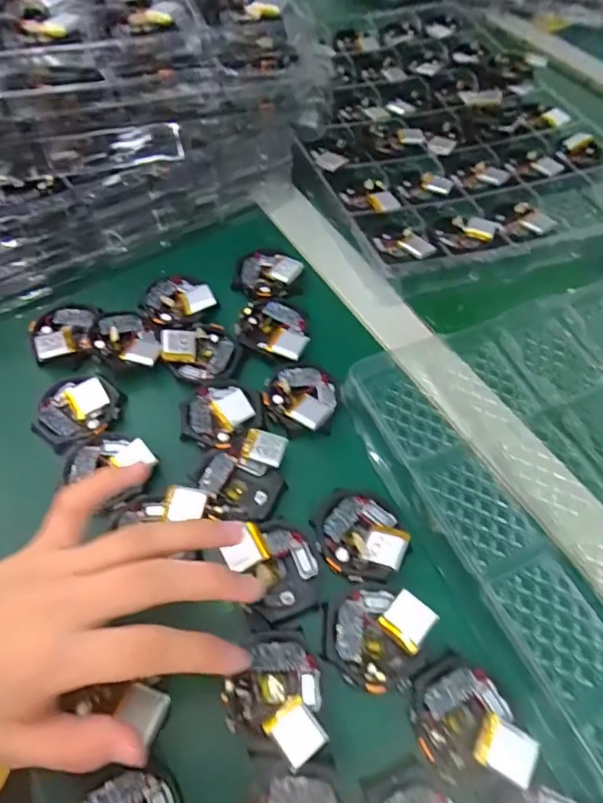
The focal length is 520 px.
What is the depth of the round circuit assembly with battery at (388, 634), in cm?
26.0
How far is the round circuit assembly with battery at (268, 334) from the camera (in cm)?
37.0
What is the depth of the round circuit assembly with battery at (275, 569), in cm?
27.9
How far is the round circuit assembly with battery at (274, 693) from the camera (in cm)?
24.5
